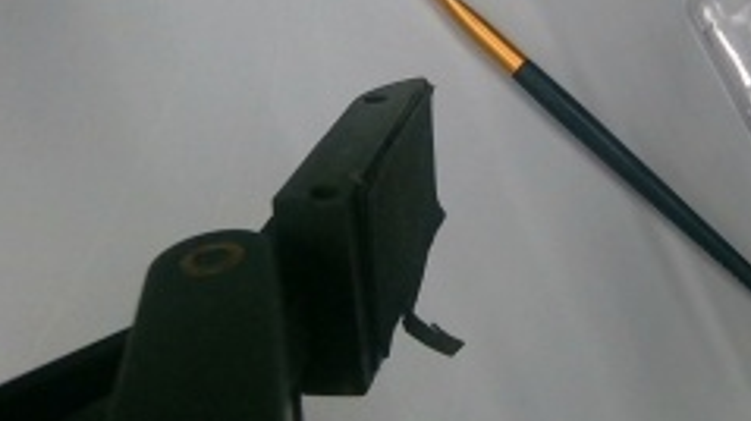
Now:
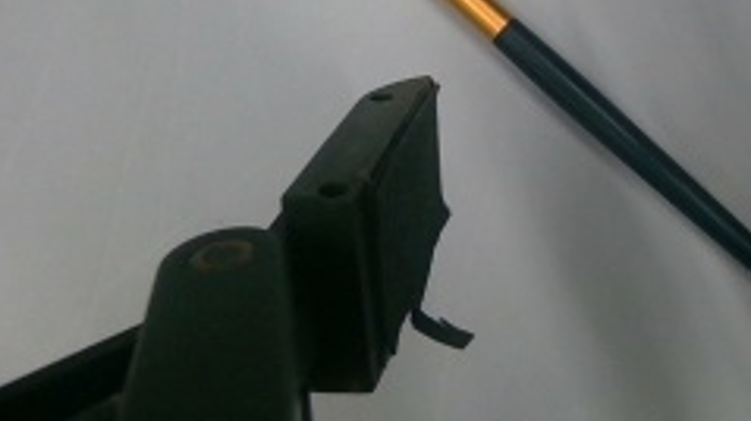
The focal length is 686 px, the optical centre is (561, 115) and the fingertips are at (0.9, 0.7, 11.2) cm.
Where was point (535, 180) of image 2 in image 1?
[544, 186]
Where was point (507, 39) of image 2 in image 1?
[523, 74]
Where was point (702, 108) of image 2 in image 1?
[669, 135]
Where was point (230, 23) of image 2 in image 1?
[315, 61]
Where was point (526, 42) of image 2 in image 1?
[537, 76]
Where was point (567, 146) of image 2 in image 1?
[568, 159]
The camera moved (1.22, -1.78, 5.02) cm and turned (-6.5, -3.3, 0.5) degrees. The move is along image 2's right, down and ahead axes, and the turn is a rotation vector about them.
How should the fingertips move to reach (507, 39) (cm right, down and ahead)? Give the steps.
In image 1: (523, 74)
Lens distortion: small
With the camera's turn undone = (523, 74) rotated by (6.5, 3.3, -0.5) degrees = (562, -5)
Parallax in x = 562 − 507 = 55 px
Pixels from centre = 562 − 561 = 1 px
Depth = (focal length × move right − pixels from centre × move ahead) / parallax = (686 × 1.22 − 1 × 5.02) / 55 = (836.92 − 5.02) / 55 = 831.9 / 55 = 15.1 cm
Right of the camera = (x − centre x) × depth / focal length = (507 − 561) × 15.1 / 686 = -1.2 cm
Down from the camera = (y − centre y) × depth / focal length = (39 − 115) × 15.1 / 686 = -1.7 cm
From the fingertips = (right, down, depth) − fingertips = (-1.2, -1.7, 15.1) − (0.9, 0.7, 11.2) = (-2.1, -2.4, 3.9) cm
Between the fingers? no
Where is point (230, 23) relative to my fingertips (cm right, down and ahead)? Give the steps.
In image 1: (315, 61)
Lens distortion: small
With the camera's turn undone = (315, 61) rotated by (6.5, 3.3, -0.5) degrees = (355, -15)
Parallax in x = 355 − 230 = 125 px
Pixels from centre = 355 − 561 = -206 px
Depth = (focal length × move right − pixels from centre × move ahead) / parallax = (686 × 1.22 − (-206) × 5.02) / 125 = (836.92 − (-1034.12)) / 125 = 1871.04 / 125 = 15.0 cm
Right of the camera = (x − centre x) × depth / focal length = (230 − 561) × 15.0 / 686 = -7.2 cm
Down from the camera = (y − centre y) × depth / focal length = (23 − 115) × 15.0 / 686 = -2.0 cm
From the fingertips = (right, down, depth) − fingertips = (-7.2, -2.0, 15.0) − (0.9, 0.7, 11.2) = (-8.1, -2.7, 3.8) cm
Between the fingers? no
